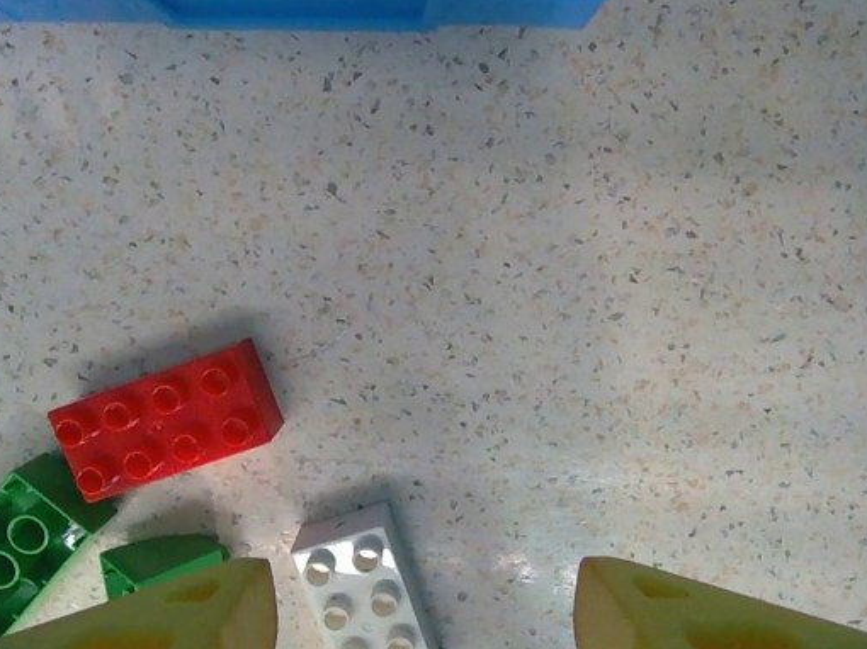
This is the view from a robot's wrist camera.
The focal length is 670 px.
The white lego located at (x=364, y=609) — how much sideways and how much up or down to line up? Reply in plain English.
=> Centering the claw on the white lego located at (x=364, y=609) means moving it 1.7 cm to the left and 9.6 cm down.
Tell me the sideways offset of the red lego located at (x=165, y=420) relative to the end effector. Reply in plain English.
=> The left/right displacement of the red lego located at (x=165, y=420) relative to the tool tip is 7.7 cm to the left.
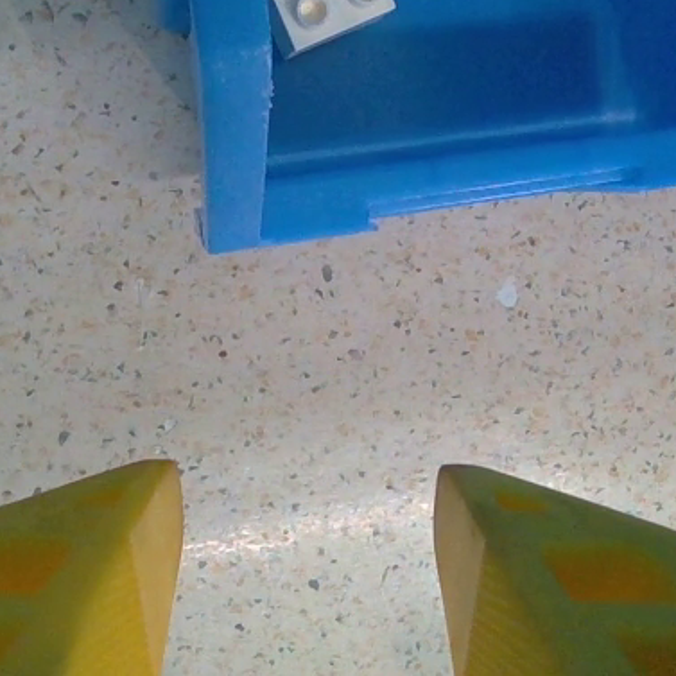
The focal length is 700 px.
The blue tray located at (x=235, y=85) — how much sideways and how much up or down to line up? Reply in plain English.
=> Centering the claw on the blue tray located at (x=235, y=85) means moving it 1.1 cm to the left and 4.6 cm up.
